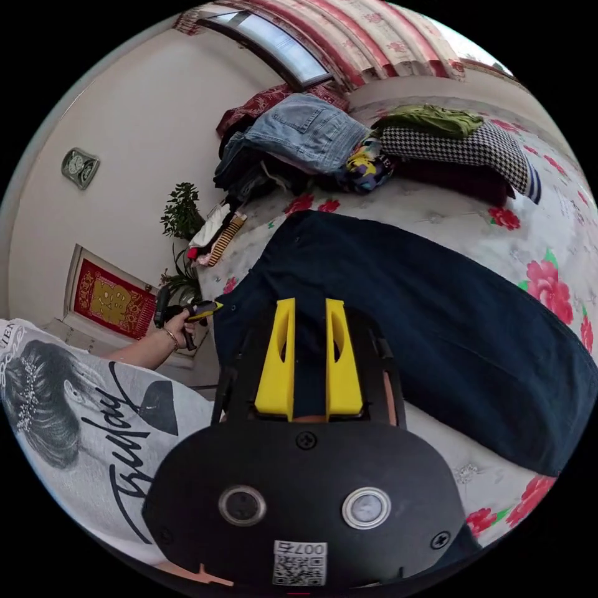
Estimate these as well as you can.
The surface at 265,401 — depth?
0.061 m
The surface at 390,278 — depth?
0.302 m
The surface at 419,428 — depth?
0.193 m
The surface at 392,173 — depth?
0.414 m
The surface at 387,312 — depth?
0.262 m
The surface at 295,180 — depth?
0.665 m
